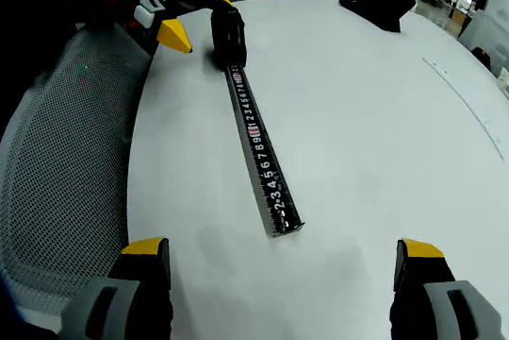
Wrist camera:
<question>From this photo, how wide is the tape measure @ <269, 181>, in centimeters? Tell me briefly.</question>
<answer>My estimate is 2.6 centimetres.</answer>
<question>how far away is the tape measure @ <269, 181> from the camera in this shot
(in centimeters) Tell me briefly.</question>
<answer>Close to 16.5 centimetres.</answer>
